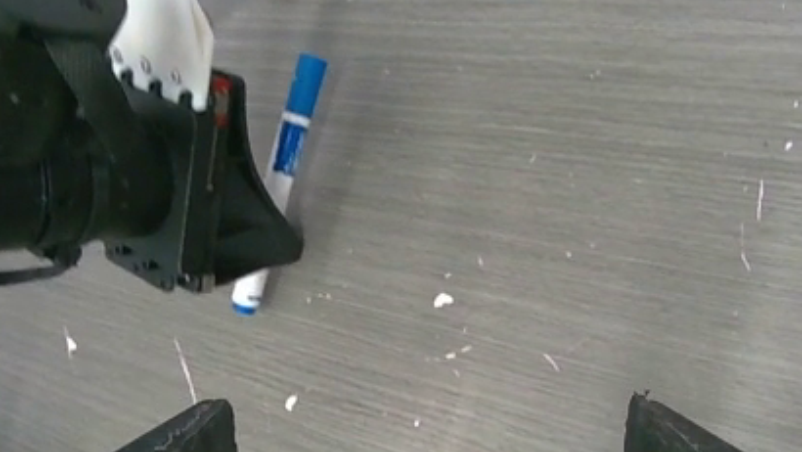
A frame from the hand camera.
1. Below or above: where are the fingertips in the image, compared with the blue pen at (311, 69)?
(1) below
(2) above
(1)
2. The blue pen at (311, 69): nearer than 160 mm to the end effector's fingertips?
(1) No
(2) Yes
(1)
